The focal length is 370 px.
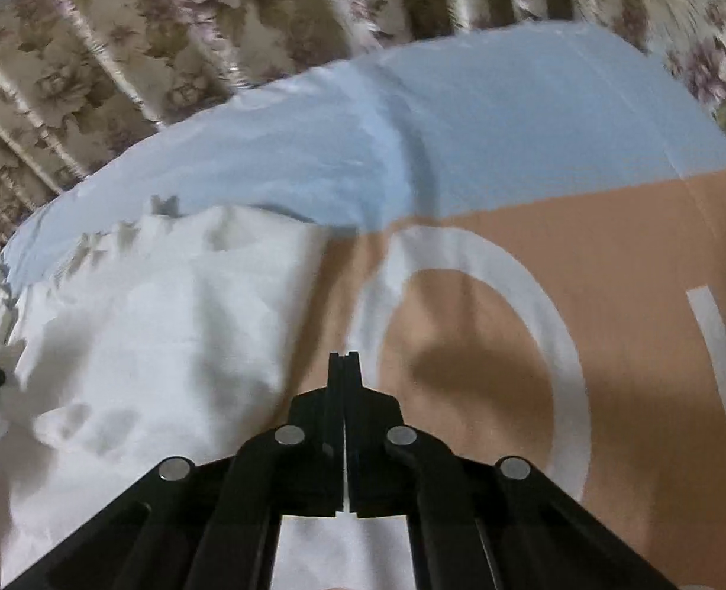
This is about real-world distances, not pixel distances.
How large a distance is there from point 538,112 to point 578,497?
8.39 inches

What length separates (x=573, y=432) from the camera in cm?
11.2

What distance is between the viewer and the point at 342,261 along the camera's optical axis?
0.604 feet

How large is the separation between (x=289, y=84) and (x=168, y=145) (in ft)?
0.510

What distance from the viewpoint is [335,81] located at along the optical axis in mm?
284

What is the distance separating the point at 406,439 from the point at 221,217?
0.185 m

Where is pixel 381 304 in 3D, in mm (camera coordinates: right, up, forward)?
(8, -4, 165)

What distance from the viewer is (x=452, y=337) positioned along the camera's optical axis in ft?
0.480

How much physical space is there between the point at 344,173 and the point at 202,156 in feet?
0.553

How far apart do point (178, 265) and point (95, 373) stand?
0.328 feet

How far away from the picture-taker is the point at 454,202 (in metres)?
0.179

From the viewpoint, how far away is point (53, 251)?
1.135 ft

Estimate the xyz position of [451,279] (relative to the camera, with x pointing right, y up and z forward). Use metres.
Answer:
(0.039, 0.007, 0.159)

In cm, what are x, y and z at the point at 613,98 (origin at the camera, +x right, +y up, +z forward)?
(17.9, 13.2, 18.2)

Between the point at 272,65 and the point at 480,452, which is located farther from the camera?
the point at 272,65

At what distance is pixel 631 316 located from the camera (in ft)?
0.404

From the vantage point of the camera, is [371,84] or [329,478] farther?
[371,84]

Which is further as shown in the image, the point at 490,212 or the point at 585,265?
the point at 490,212

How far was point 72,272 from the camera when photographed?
0.280m

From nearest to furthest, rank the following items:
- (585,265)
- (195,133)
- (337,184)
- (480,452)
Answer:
1. (480,452)
2. (585,265)
3. (337,184)
4. (195,133)

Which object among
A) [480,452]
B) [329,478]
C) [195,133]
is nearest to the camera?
[329,478]

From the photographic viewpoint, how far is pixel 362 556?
0.111 meters

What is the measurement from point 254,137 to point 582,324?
27.9 cm
